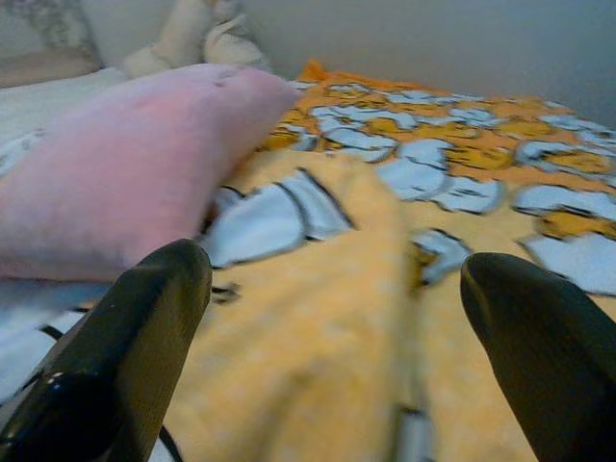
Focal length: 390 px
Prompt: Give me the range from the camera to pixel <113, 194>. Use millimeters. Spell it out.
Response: Two hundred ninety-seven millimetres

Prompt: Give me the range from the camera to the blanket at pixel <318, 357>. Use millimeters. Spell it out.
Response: Two hundred twenty-one millimetres

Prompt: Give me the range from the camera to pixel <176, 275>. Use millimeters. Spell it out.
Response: Eighty millimetres

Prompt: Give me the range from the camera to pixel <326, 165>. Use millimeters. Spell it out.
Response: Four hundred twenty-one millimetres

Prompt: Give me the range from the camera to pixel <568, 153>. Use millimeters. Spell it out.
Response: Six hundred seventy-three millimetres

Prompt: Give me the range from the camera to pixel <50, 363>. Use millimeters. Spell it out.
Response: Fifty-eight millimetres

